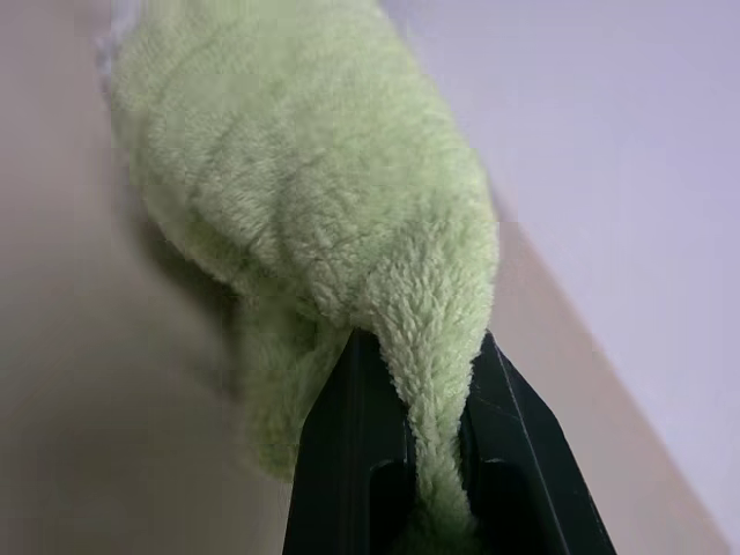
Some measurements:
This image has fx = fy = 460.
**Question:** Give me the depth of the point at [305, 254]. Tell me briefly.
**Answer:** From the viewpoint of this photo, the point at [305, 254] is 8.5 centimeters away.

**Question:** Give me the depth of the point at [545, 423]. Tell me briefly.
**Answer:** From the viewpoint of this photo, the point at [545, 423] is 6.4 centimeters away.

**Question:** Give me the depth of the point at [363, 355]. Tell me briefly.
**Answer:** From the viewpoint of this photo, the point at [363, 355] is 6.7 centimeters away.

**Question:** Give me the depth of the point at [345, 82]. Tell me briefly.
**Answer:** From the viewpoint of this photo, the point at [345, 82] is 10.1 centimeters away.

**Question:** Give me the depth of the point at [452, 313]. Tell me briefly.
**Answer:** From the viewpoint of this photo, the point at [452, 313] is 6.7 centimeters away.

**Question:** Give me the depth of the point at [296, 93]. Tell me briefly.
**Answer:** From the viewpoint of this photo, the point at [296, 93] is 10.1 centimeters away.

